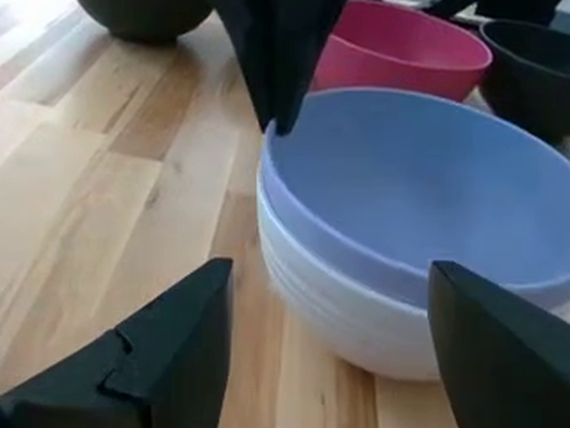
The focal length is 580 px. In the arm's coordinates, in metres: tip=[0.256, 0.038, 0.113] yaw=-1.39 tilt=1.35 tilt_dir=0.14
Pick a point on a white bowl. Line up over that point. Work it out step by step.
White bowl: pixel (369, 327)
Where the gripper would land: below the image
Gap right in the image ≈ 0.035 m
Gap up in the image ≈ 0.072 m
Image right, in the arm's axes = (cos(yaw), sin(yaw)) = (cos(-1.39), sin(-1.39)) = (0.180, -0.984)
Image up, in the arm's axes = (-sin(yaw), cos(yaw)) = (0.984, 0.180)
Move = gap right × image right + gap up × image up = 0.035 × (0.180, -0.984) + 0.072 × (0.984, 0.180) = (0.077, -0.021) m
Target = tip + move = (0.256, 0.038) + (0.077, -0.021) = (0.333, 0.017) m
Distance to move = √(0.077² + (-0.021)²) = 0.080 m
Lined up to begin with (within 0.02 m)? 0.080 ≥ 0.02, so no
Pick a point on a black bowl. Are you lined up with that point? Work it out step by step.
Black bowl: pixel (560, 86)
Where the gripper would land: below the image
Gap right in the image ≈ 0.222 m
Gap up in the image ≈ 0.349 m
Image right, in the arm's axes = (cos(yaw), sin(yaw)) = (cos(-1.39), sin(-1.39)) = (0.180, -0.984)
Image up, in the arm's axes = (-sin(yaw), cos(yaw)) = (0.984, 0.180)
Move = gap right × image right + gap up × image up = 0.222 × (0.180, -0.984) + 0.349 × (0.984, 0.180) = (0.383, -0.156) m
Target = tip + move = (0.256, 0.038) + (0.383, -0.156) = (0.639, -0.118) m
Distance to move = √(0.383² + (-0.156)²) = 0.414 m
Lined up (within 0.02 m)? 0.414 ≥ 0.02, so no
